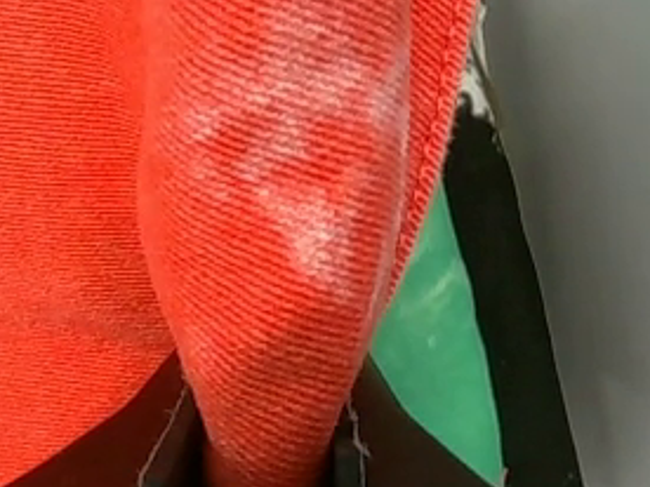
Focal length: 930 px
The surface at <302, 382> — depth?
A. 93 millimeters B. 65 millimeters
A. 93 millimeters
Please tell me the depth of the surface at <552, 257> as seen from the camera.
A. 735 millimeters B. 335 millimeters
B. 335 millimeters
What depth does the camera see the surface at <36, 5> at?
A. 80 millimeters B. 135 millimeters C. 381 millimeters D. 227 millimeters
B. 135 millimeters
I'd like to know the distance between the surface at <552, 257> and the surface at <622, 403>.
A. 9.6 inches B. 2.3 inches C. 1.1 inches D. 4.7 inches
B. 2.3 inches
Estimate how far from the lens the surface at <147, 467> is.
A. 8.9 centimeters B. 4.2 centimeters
A. 8.9 centimeters
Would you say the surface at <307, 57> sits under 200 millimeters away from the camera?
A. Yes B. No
A. Yes
